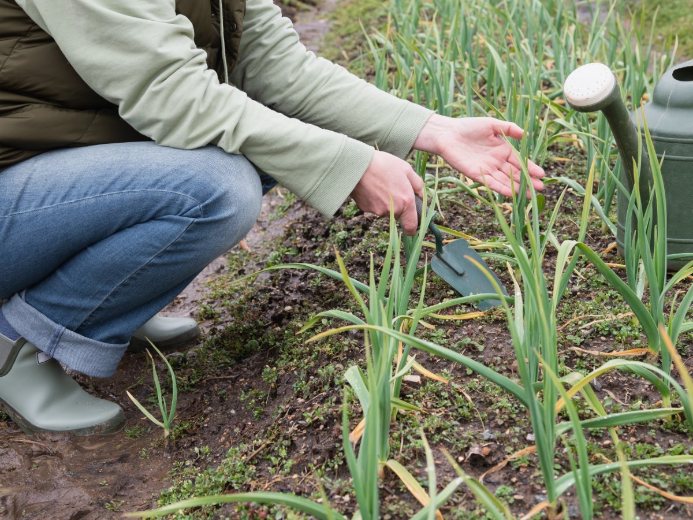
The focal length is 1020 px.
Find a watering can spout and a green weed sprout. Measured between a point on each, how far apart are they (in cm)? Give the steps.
Watering can spout: pixel (614, 110), depth: about 141.6 cm
Green weed sprout: pixel (160, 397), depth: about 147.7 cm
Offset across the image: about 75.9 cm
Depth offset = 147.7 - 141.6 = 6.1 cm
Total distance = sqrt(offset across the image^2 + depth offset^2) = sqrt(75.9^2 + 6.1^2) = 76.1 cm
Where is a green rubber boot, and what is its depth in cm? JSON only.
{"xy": [164, 333], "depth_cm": 181.5}
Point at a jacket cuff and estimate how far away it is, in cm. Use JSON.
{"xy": [340, 177], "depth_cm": 148.0}
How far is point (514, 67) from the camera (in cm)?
196.4
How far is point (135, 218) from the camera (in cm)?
150.0
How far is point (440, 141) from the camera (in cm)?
161.5
